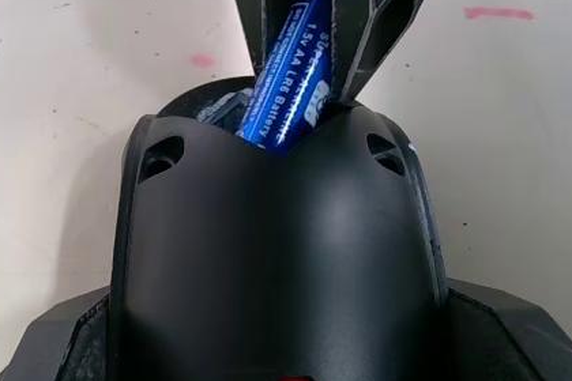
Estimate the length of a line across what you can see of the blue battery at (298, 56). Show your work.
True size ≈ 1.2 cm
Endpoints: (274, 45), (331, 71)
Size in pixels = sqrt((331 - 274)^2 + (71 - 45)^2) = 63 px
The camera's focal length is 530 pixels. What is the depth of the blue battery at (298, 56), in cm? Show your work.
Depth = focal length * true size / size in pixels = 530 * 1.2 / 63 = 10.1 cm
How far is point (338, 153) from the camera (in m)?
0.10
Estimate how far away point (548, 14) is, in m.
0.16
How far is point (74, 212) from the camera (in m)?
0.12
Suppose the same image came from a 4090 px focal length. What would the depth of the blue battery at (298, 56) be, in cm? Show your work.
Depth = focal length * true size / size in pixels = 4090 * 1.2 / 63 = 77.9 cm
